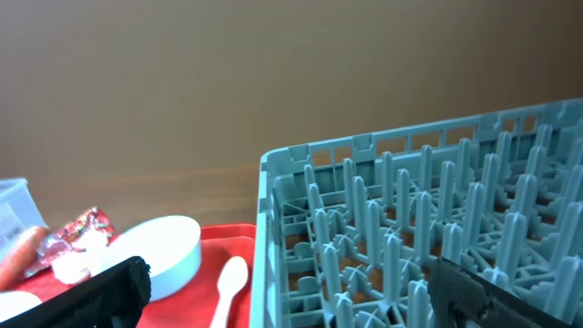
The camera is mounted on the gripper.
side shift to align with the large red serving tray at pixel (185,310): 114 mm left
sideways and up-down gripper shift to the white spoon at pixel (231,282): 66 mm left and 192 mm down
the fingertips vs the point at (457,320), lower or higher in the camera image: higher
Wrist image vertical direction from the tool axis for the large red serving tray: down
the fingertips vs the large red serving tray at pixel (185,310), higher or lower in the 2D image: higher
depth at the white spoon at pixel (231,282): 336 mm
